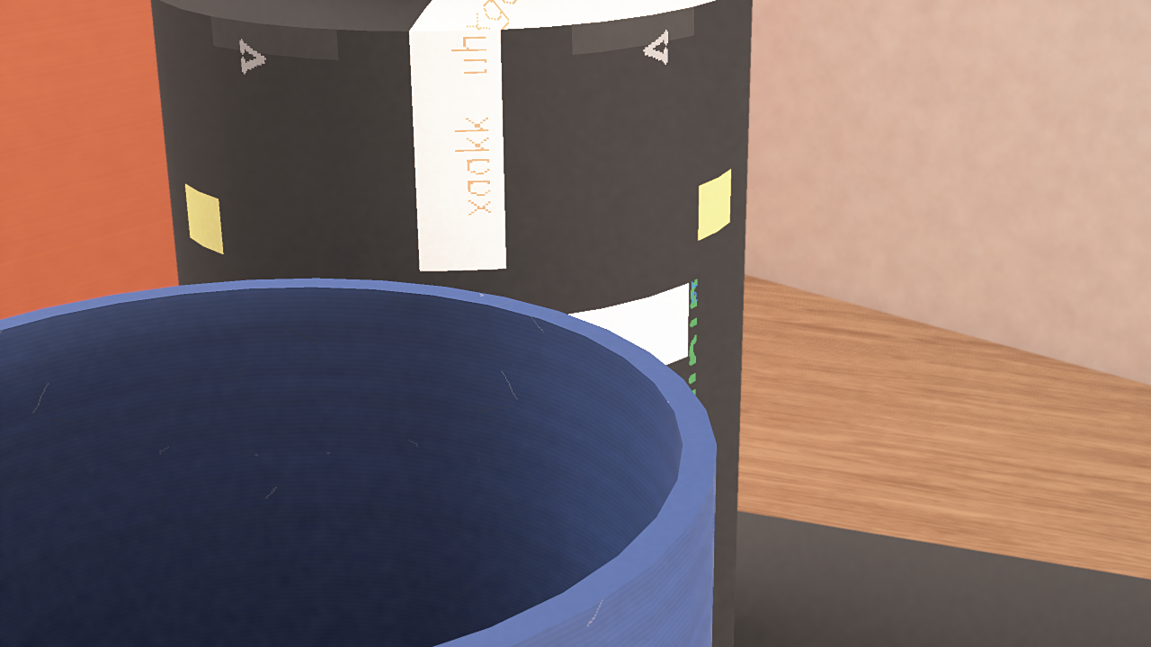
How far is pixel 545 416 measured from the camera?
18.2 centimetres

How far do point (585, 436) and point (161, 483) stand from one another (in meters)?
0.052

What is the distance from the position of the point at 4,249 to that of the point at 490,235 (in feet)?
12.185

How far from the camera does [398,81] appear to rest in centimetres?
21.3

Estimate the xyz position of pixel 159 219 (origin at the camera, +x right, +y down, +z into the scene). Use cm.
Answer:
(-99.0, -24.7, 399.8)

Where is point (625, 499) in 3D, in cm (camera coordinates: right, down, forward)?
(0.5, 1.8, 17.3)

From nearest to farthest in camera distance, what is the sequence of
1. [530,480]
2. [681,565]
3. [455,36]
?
1. [681,565]
2. [530,480]
3. [455,36]

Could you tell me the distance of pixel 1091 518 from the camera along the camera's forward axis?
10.589 feet

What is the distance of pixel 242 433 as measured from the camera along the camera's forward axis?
19.4 centimetres

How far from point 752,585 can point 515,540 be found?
0.151 metres

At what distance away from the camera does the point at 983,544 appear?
10.284 ft

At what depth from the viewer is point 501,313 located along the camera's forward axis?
182 millimetres

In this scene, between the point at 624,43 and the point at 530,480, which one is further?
the point at 624,43

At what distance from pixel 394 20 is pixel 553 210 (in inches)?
1.27

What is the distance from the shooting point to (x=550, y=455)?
0.601ft

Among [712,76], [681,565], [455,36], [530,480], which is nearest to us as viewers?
[681,565]

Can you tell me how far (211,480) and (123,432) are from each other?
0.012m

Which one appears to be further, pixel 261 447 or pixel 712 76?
pixel 712 76

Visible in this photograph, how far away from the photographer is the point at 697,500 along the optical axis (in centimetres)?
13.9

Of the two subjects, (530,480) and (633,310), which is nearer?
(530,480)

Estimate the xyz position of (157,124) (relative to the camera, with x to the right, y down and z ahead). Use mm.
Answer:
(-978, -466, 3931)

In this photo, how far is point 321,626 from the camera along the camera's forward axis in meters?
0.204

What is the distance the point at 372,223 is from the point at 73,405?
1.99 inches
